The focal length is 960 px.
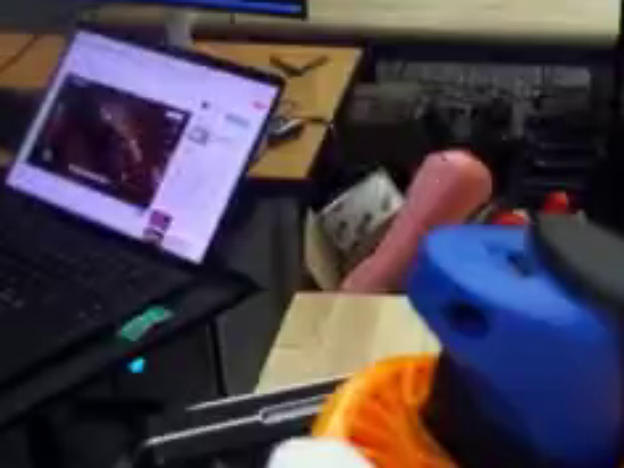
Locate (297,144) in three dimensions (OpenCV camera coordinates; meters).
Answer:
(-0.018, -0.149, 1.674)

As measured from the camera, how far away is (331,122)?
177.4 cm

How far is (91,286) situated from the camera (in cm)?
104.7

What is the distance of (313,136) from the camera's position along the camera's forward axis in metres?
1.708

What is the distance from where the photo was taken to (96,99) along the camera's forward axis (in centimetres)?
120.5

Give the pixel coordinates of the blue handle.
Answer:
(530, 355)

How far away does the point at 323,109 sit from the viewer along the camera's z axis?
71.72 inches

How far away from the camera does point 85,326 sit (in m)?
0.982

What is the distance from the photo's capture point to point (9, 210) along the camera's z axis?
3.992 feet

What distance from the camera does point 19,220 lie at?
1.187 m
